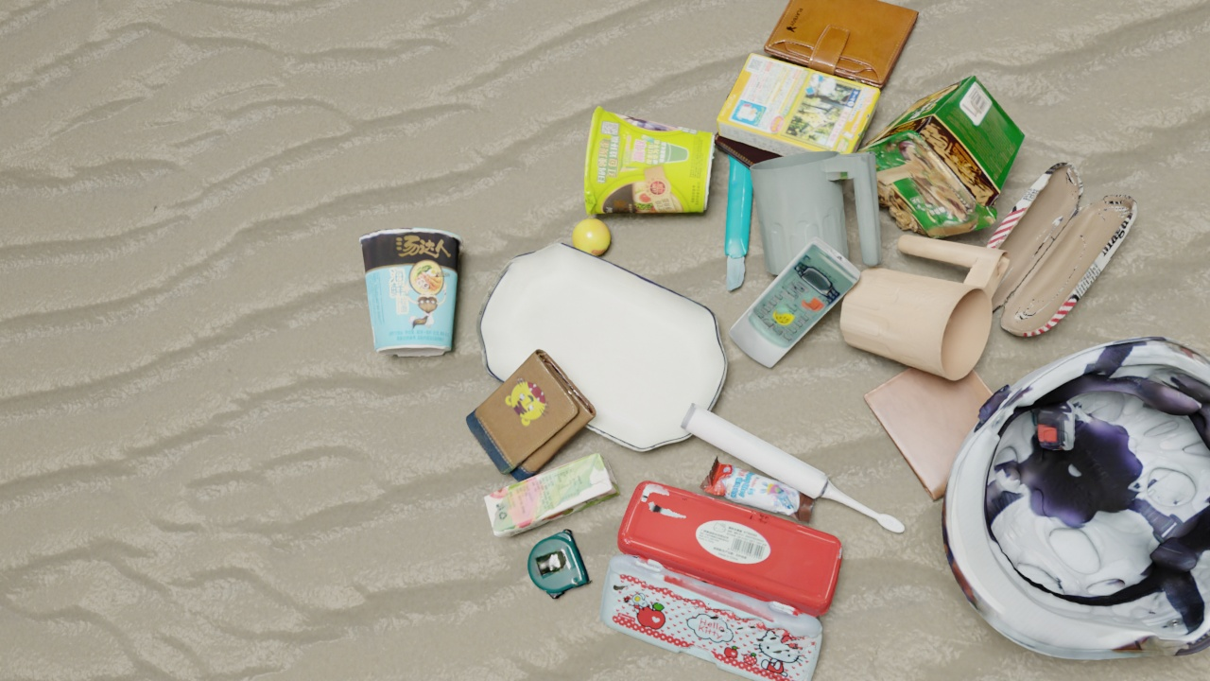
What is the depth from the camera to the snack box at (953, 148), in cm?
80.6
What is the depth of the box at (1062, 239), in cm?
78.9
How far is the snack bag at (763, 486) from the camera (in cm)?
81.3
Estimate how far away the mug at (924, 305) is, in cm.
78.2
